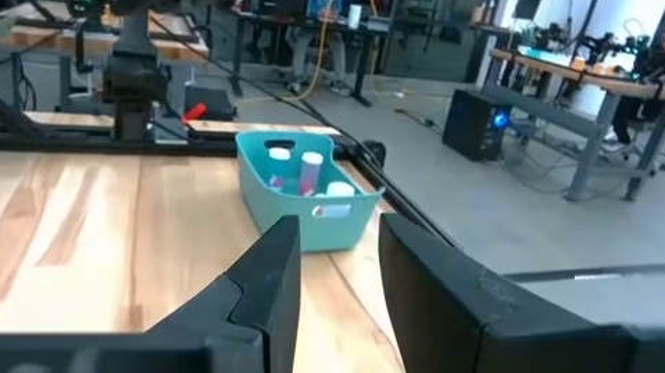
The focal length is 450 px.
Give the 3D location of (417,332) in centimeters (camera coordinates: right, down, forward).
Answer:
(1.6, 2.8, 9.1)

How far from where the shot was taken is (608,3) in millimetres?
3772

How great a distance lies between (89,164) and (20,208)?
139mm

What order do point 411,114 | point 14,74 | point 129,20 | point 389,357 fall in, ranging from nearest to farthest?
point 389,357
point 129,20
point 14,74
point 411,114

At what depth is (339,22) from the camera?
4249 mm

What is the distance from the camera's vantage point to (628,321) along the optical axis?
6.240ft

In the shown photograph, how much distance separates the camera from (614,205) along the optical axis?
123.49 inches

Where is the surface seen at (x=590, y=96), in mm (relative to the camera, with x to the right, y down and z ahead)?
(1991, -700, 3538)

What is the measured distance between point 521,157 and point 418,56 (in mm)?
2082

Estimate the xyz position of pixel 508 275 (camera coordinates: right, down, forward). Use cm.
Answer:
(80.9, 40.6, 214.7)

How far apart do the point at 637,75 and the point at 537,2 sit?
1.039 m

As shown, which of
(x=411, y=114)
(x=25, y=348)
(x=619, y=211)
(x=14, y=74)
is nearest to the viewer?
(x=25, y=348)

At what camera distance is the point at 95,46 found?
4.712ft

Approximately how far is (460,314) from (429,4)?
5507mm

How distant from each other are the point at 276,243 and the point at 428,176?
308.8cm

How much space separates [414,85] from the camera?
5.398 m

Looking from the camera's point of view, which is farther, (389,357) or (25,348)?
(389,357)

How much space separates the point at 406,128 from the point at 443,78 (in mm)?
1670

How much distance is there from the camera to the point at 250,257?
0.083m

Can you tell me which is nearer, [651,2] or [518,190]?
[518,190]

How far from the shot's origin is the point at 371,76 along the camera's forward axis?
5.231 m

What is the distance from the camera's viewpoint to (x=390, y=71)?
5268 mm

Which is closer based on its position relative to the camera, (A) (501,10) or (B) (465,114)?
(B) (465,114)
